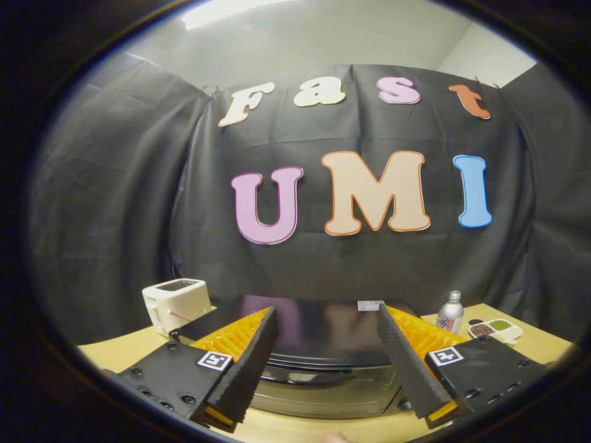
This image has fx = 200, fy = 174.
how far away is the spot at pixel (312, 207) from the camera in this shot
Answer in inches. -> About 25.8 in
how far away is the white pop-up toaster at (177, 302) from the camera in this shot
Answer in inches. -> About 16.0 in
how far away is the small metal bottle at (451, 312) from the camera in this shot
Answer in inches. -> About 11.3 in
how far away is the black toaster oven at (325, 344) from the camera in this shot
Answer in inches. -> About 7.9 in
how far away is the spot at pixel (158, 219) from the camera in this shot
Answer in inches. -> About 29.9 in
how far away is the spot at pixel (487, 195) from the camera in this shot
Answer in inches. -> About 18.3 in
